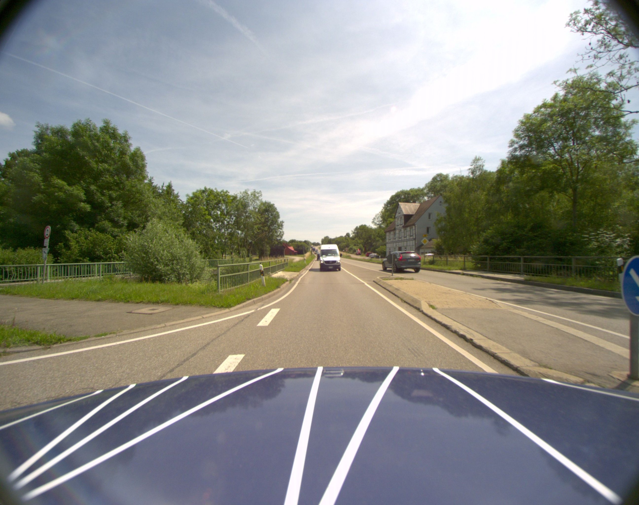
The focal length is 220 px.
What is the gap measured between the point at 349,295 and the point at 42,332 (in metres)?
8.12

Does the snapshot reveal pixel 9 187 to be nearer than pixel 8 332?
No

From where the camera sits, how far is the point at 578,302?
694cm

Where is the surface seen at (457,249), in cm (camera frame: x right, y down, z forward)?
(1843, -75, 3028)

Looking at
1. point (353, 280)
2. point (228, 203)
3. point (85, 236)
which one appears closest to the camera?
point (353, 280)

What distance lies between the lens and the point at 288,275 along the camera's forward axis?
1659 cm

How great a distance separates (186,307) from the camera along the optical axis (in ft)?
21.8

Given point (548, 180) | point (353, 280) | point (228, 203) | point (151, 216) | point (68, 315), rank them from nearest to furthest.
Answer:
1. point (68, 315)
2. point (353, 280)
3. point (548, 180)
4. point (151, 216)
5. point (228, 203)

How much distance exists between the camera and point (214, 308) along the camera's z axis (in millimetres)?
6491

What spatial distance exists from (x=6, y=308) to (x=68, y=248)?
14.1 m

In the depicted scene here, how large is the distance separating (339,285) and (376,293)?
2856 mm

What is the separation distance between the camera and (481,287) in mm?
10190

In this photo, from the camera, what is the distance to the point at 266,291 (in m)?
9.04

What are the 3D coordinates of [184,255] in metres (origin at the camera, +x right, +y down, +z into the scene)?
(-7.46, 0.01, 12.31)

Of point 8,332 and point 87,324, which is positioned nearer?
point 8,332

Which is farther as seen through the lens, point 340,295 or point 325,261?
point 325,261

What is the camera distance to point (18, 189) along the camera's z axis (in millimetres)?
20307

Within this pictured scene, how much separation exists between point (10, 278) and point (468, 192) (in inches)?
1589

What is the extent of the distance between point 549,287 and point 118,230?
96.4 feet

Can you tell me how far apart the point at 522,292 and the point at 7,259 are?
27746 millimetres

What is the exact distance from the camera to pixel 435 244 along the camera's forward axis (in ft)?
133

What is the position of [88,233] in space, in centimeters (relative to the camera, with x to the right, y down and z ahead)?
(-1845, -170, 1784)

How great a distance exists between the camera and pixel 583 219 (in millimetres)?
20326
